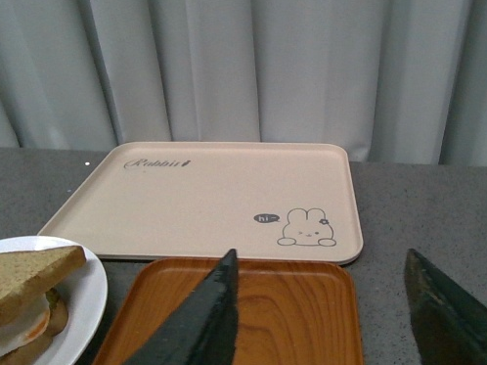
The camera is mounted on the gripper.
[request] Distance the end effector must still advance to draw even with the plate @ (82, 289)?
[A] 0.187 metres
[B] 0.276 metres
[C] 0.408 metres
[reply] [A] 0.187 metres
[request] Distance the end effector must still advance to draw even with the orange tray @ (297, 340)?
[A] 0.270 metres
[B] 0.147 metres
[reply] [B] 0.147 metres
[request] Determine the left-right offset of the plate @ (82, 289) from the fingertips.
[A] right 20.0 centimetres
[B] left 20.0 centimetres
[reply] [B] left 20.0 centimetres
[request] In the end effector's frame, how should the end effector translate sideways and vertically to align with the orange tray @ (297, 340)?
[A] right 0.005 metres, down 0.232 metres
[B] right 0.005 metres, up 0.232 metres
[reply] [A] right 0.005 metres, down 0.232 metres
